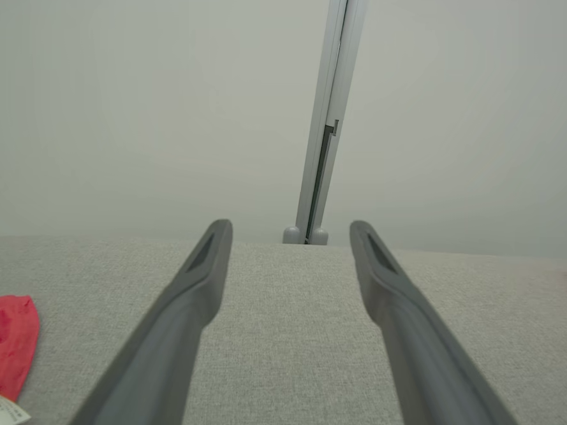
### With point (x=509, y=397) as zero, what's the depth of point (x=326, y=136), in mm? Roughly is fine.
455

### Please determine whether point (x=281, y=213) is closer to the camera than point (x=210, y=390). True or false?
false

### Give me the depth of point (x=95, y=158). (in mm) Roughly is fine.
682

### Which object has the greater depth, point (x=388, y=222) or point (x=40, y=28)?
point (x=388, y=222)

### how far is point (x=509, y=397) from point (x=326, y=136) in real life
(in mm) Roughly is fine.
564

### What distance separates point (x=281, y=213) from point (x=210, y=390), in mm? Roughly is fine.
543

